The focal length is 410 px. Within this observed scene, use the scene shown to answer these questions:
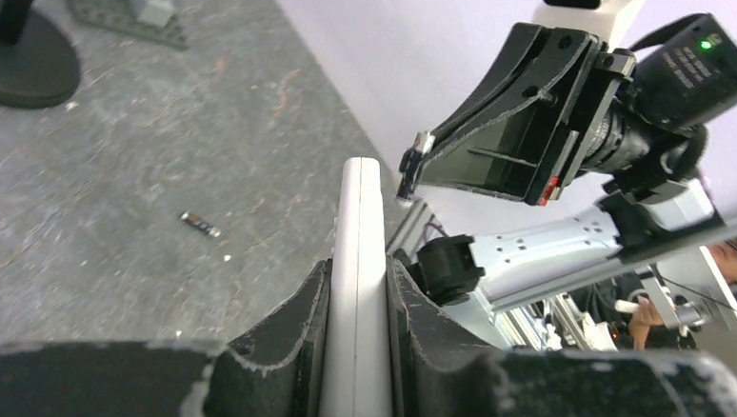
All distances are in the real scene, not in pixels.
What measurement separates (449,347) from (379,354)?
0.027m

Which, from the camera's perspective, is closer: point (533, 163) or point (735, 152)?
point (533, 163)

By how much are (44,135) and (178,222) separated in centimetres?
13.2

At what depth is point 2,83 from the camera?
0.324 m

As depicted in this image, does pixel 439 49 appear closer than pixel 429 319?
No

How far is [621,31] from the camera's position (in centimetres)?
24.1

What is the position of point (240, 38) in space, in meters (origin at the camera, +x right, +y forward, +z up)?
(-0.199, 0.635, 0.264)

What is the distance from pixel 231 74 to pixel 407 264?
409 mm

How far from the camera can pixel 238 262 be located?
0.446m

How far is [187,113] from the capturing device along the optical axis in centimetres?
48.3

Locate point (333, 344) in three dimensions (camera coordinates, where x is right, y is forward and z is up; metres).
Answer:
(-0.008, 0.099, -0.033)

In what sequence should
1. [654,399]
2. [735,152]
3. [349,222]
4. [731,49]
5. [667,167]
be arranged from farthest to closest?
[735,152]
[667,167]
[731,49]
[349,222]
[654,399]

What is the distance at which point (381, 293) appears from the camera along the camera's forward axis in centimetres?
11.5

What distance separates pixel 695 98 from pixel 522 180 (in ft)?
0.406

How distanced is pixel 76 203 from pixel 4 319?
10.6 centimetres

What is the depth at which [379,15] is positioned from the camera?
756mm

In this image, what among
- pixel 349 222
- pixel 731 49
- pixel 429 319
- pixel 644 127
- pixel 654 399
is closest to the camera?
pixel 654 399

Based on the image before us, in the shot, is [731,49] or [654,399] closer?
[654,399]

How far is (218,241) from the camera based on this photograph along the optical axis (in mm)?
438

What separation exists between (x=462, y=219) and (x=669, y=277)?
48.0cm

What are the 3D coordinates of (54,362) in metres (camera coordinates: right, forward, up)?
(-0.026, 0.033, -0.013)

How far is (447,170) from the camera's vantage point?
0.764 feet

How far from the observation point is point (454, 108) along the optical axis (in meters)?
0.777
